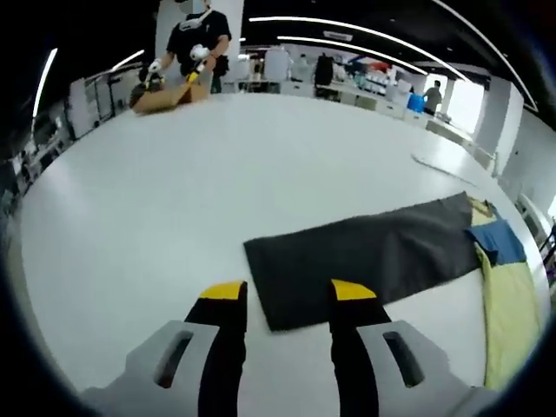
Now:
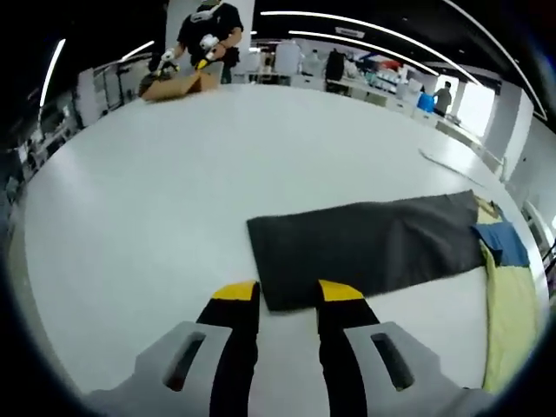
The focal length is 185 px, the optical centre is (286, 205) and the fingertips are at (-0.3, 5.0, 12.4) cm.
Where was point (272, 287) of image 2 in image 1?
[272, 308]
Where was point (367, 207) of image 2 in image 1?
[363, 220]
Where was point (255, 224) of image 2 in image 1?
[253, 246]
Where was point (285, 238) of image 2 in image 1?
[283, 258]
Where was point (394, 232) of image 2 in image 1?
[389, 245]
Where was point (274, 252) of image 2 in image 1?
[273, 273]
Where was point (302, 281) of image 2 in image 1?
[300, 300]
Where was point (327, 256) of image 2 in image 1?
[323, 274]
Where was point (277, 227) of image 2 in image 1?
[275, 248]
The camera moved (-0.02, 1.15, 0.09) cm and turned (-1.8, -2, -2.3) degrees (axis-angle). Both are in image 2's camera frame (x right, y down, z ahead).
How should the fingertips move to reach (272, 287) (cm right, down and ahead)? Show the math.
Match in image 1: (272, 308)
Lens distortion: too large to triangulate
Depth: about 13.0 cm
Right of the camera: about -1.0 cm
Down from the camera: about 6.2 cm
From the fingertips = (right, down, depth) - fingertips = (-1.0, 6.2, 13.0) - (-0.3, 5.0, 12.4) = (-0.7, 1.2, 0.6) cm
Between the fingers? maybe
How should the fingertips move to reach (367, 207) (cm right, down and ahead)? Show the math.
Match in image 1: (363, 220)
Lens distortion: small
Corrected for the turn = (363, 220) rotated by (1.8, 2, 2.3) degrees = (370, 218)
Disparity in y = 218 - 207 = 11 px
Pixels from centre = 218 - 205 = 13 px
Depth = (focal length * move down - pixels from centre * move ahead) / disparity = (185 * 1.15 - 13 * 0.09) / 11 = (212.75 - 1.17) / 11 = 211.58 / 11 = 19.2 cm
Right of the camera: about 9.2 cm
Down from the camera: about 0.2 cm
From the fingertips = (right, down, depth) - fingertips = (9.2, 0.2, 19.2) - (-0.3, 5.0, 12.4) = (9.5, -4.8, 6.8) cm
Between the fingers? no
